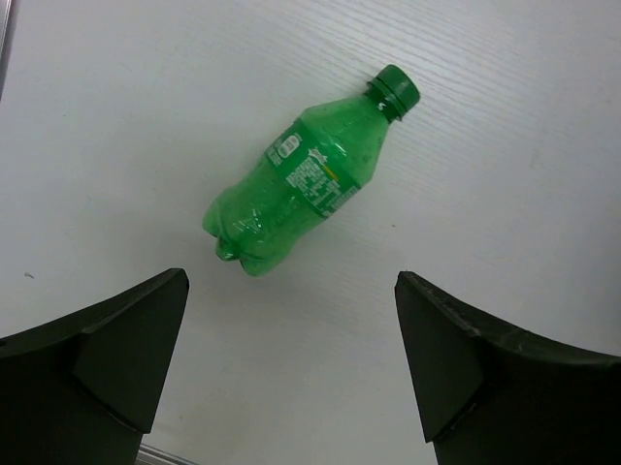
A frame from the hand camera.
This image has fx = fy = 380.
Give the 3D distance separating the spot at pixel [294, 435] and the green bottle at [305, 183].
25.2 cm
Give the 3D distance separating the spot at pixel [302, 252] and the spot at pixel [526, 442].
24.1 cm
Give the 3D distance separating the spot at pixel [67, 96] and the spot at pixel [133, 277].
14.4 cm
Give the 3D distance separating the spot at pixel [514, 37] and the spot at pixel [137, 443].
30.6 cm
